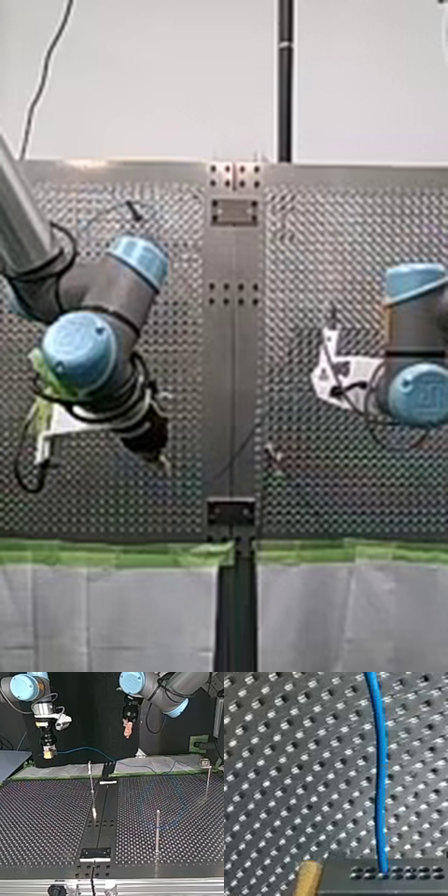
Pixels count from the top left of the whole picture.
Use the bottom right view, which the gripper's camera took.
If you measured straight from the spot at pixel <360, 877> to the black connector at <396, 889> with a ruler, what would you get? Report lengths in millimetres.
11 millimetres

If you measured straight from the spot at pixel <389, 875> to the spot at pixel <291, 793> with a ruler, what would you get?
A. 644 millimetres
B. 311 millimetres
B. 311 millimetres

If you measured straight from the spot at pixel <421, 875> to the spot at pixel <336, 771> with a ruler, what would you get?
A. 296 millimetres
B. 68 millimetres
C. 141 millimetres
A. 296 millimetres

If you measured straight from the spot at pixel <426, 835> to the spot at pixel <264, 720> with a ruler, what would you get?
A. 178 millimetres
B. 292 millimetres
A. 178 millimetres

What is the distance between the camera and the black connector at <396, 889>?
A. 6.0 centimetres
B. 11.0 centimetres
B. 11.0 centimetres

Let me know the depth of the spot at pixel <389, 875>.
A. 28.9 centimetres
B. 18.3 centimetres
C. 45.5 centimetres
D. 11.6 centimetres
D. 11.6 centimetres

